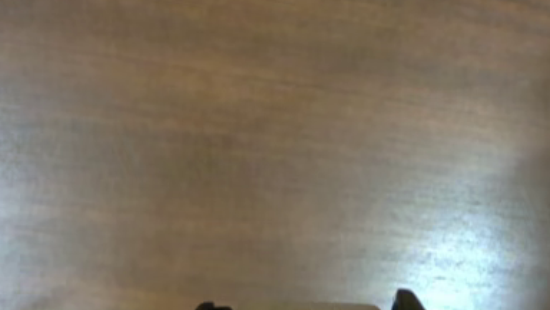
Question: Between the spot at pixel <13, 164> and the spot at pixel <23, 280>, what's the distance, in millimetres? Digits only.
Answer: 88

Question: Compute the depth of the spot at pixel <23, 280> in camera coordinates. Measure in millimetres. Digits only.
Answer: 330

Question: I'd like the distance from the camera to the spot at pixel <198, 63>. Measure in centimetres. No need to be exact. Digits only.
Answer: 28

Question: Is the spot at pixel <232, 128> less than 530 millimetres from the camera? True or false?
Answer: true

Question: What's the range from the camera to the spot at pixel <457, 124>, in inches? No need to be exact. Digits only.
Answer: 12

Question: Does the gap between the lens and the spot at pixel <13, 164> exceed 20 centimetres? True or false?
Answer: true

